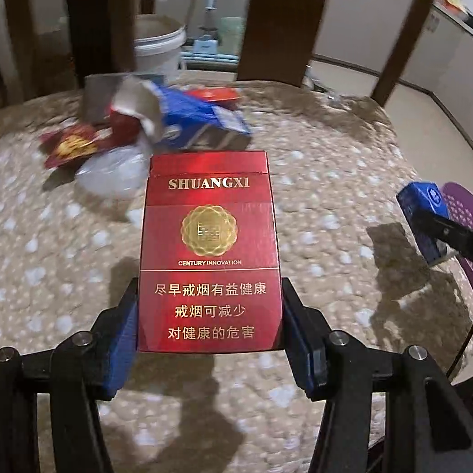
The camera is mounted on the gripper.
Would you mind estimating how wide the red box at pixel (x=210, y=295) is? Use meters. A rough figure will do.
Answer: The red box at pixel (x=210, y=295) is approximately 0.05m in width.
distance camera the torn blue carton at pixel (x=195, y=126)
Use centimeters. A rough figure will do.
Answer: The torn blue carton at pixel (x=195, y=126) lies at roughly 23cm from the camera.
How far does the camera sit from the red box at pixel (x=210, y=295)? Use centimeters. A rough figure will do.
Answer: From the viewpoint of this photo, the red box at pixel (x=210, y=295) is 10cm away.
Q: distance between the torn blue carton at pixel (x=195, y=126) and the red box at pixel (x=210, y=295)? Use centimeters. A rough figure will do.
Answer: The Euclidean distance from the torn blue carton at pixel (x=195, y=126) to the red box at pixel (x=210, y=295) measures 17cm.
